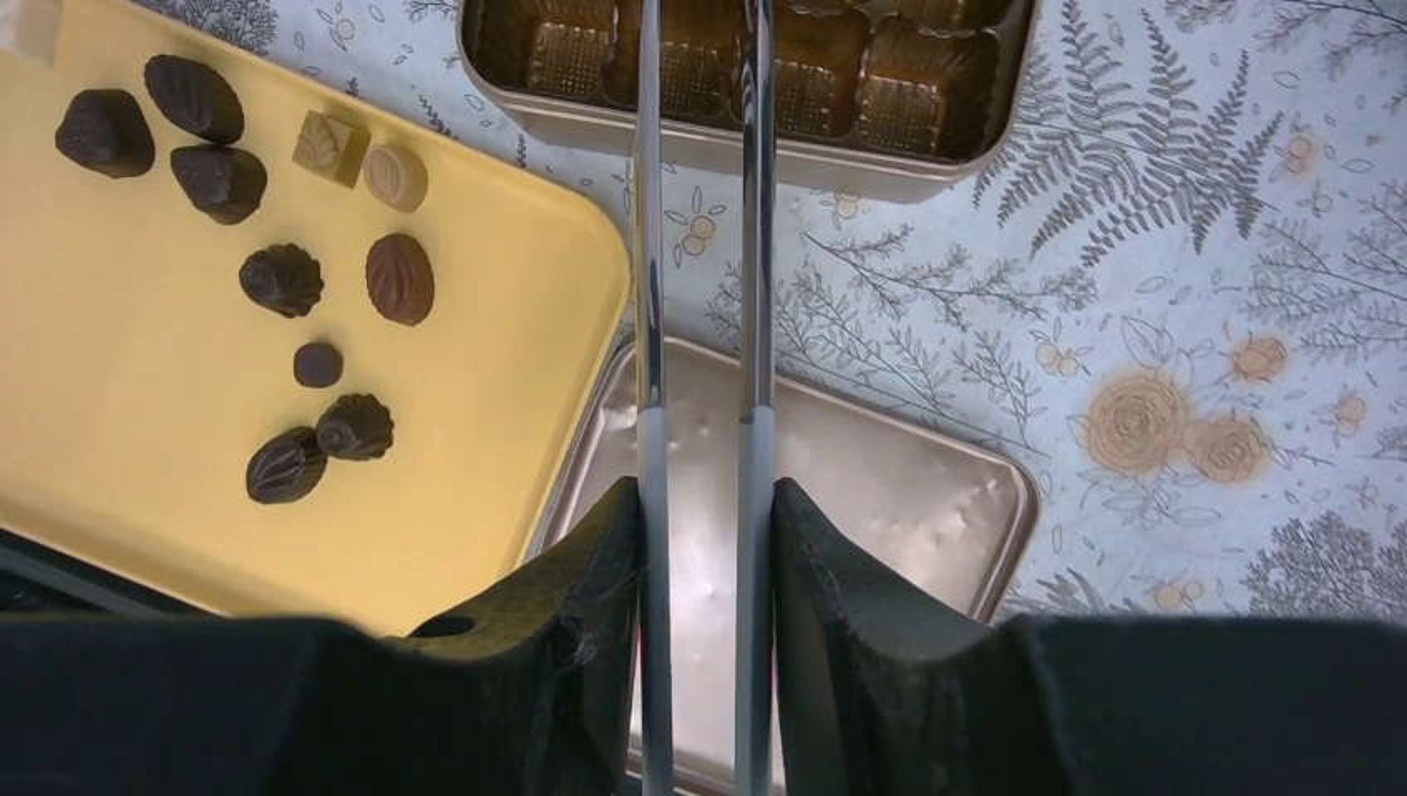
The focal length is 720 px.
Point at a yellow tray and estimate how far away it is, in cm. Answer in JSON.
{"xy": [148, 388], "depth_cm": 30.3}
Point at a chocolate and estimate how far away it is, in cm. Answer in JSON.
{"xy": [105, 133], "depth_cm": 27.5}
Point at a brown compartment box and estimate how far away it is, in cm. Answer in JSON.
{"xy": [901, 70], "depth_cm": 27.2}
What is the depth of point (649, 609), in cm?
12.0
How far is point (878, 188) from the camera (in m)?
0.27
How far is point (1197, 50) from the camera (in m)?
0.28
